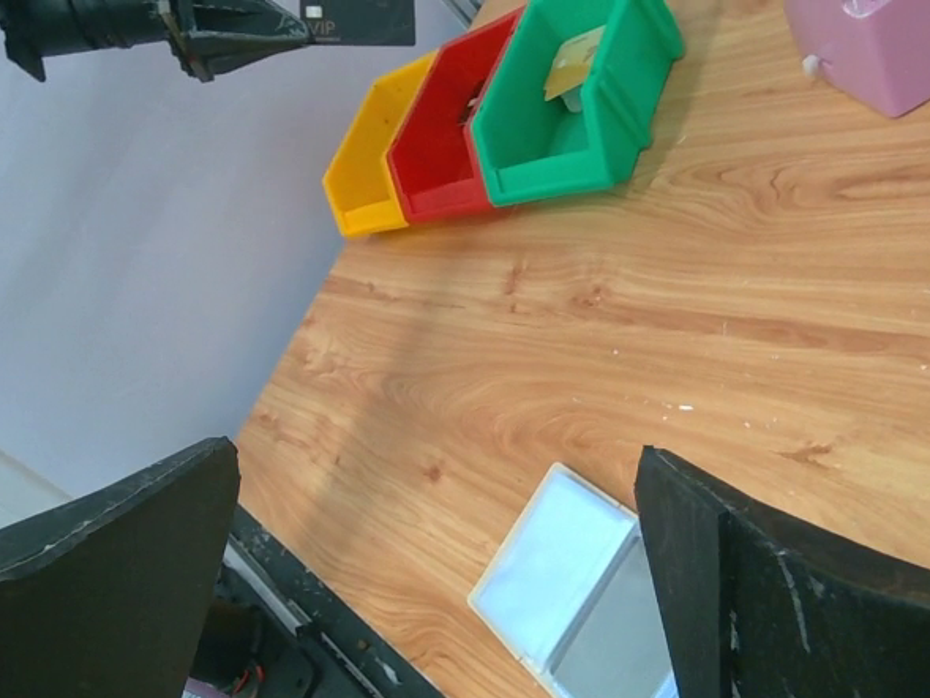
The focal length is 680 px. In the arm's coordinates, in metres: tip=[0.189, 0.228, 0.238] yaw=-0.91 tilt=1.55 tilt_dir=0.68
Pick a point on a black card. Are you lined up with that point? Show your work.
Black card: at (357, 30)
Going straight down, the gripper lands at: (804, 668)
Offset right in the image: about -0.124 m
Offset up in the image: about 0.431 m
Image right, in the arm's axes = (cos(yaw), sin(yaw)) = (cos(-0.91), sin(-0.91)) = (0.614, -0.790)
Image up, in the arm's axes = (-sin(yaw), cos(yaw)) = (0.790, 0.614)
Move = offset right * image right + offset up * image up = -0.124 * (0.614, -0.790) + 0.431 * (0.790, 0.614) = (0.264, 0.363) m
Goal = tip + move = (0.189, 0.228) + (0.264, 0.363) = (0.453, 0.591) m
Distance to move = sqrt(0.264^2 + 0.363^2) = 0.449 m
Lined up (within 0.02 m)? 0.449 >= 0.02, so no
